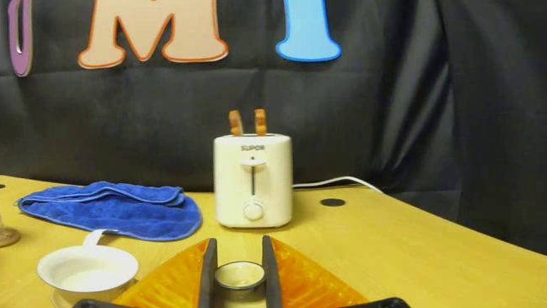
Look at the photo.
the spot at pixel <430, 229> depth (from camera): 375mm
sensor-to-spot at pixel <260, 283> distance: 111mm
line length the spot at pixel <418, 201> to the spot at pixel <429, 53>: 457mm
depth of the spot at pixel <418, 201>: 677mm
